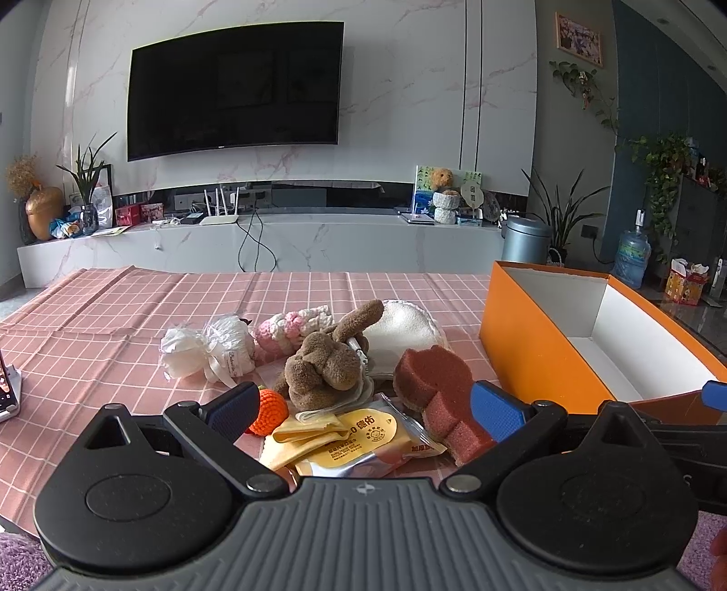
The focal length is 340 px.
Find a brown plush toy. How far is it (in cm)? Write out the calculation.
Location: (324, 368)
Edges: (313, 332), (360, 373)
Span in pixels = sqrt((360 - 313)^2 + (373 - 332)^2) = 62 px
Actual span ≈ 5.1 cm
Distance from the camera = focal length * actual span / span in pixels = 340 * 5.1 / 62 = 28.0 cm
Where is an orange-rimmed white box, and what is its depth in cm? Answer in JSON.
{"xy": [551, 327], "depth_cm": 26.5}
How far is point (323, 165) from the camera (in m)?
1.700
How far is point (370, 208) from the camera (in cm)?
183.3
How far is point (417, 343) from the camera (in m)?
0.391
